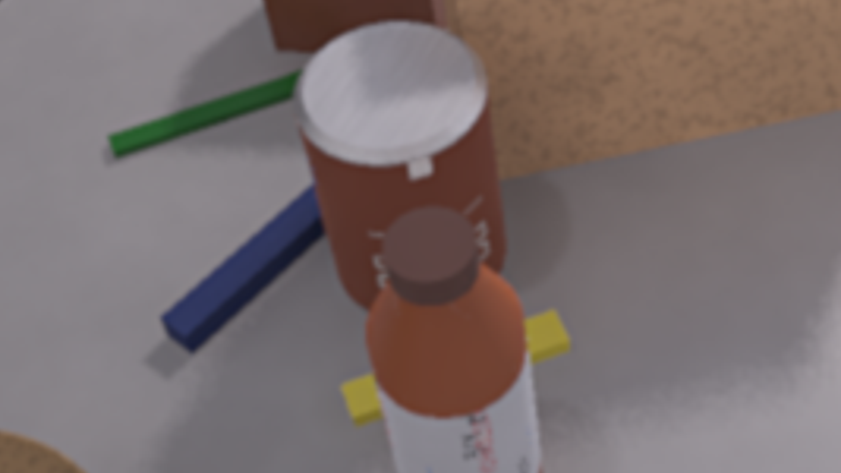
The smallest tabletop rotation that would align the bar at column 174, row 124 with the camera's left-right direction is 20°.
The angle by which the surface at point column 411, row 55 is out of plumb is 90°.
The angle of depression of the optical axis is 51°.
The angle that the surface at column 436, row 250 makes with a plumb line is 90°.
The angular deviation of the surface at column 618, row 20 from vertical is 0°.
